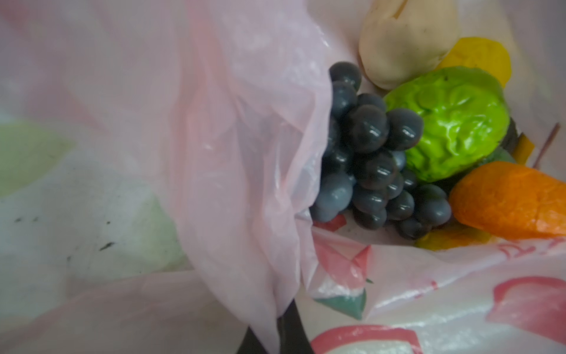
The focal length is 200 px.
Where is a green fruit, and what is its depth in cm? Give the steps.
Pixel: (457, 98)
Edges: (435, 70), (467, 167)
Span in pixels = sqrt((467 - 435)^2 + (167 - 70)^2) = 102 px
True span: about 6.1 cm
Distance from the camera = focal length * true span / span in pixels = 200 * 6.1 / 102 = 12.0 cm
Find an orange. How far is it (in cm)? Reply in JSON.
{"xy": [508, 201], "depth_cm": 10.5}
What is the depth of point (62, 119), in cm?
8.3
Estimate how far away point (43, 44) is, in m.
0.083
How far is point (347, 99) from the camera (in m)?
0.086
